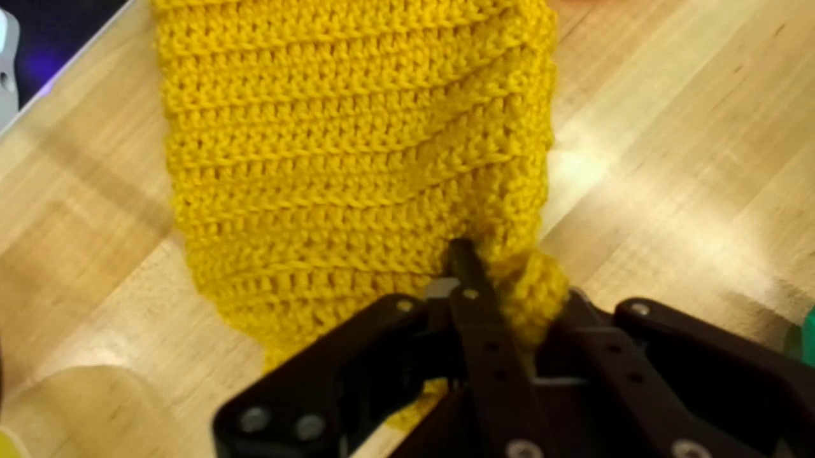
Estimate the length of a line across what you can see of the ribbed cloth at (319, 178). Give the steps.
Physical size ≈ 14.8 cm
Opposite edges: (172, 186), (546, 168)
Apparent size = √((546 - 172)² + (186 - 168)²) = 374 px
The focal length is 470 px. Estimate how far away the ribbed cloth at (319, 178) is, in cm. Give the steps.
Distance = focal length · physical size / apparent size = 470 · 14.8 / 374 = 18.6 cm
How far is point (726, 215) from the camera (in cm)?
19.9
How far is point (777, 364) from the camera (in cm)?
9.9
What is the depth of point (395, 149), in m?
0.186
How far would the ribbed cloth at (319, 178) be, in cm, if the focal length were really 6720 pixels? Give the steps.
Distance = focal length · physical size / apparent size = 6720 · 14.8 / 374 = 265.9 cm
